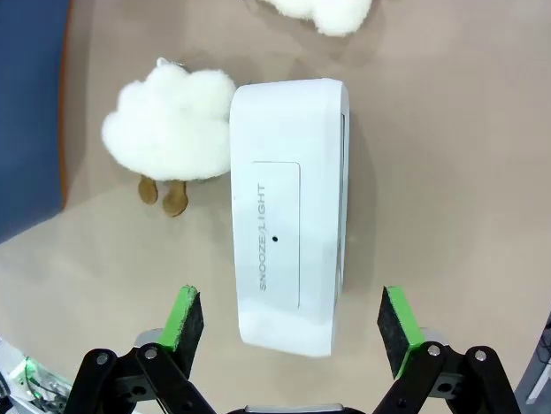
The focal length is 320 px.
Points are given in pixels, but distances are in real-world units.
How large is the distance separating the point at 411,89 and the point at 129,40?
0.688 ft

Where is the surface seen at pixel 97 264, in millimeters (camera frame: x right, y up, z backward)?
(-165, -53, -261)

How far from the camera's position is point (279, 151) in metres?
0.128

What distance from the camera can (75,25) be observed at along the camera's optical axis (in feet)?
0.711

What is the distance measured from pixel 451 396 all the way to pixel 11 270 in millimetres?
471

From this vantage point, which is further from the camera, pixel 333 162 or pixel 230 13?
pixel 230 13

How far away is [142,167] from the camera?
18.9cm

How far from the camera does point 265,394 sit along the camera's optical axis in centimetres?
24.7

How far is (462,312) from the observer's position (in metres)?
0.193

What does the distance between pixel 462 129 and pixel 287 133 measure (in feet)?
0.399

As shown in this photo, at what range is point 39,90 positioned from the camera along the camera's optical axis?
0.656ft

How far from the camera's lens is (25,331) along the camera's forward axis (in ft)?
1.104

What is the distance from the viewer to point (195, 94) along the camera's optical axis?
0.557 ft

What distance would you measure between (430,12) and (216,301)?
10.03 inches

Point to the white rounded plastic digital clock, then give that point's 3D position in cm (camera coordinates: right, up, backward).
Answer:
[287, 225], at (0.5, -0.8, -13.2)

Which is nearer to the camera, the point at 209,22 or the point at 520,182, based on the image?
the point at 520,182

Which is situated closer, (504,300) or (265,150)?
(265,150)

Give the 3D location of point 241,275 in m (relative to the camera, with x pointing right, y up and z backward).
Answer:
(-0.016, -0.032, -0.144)
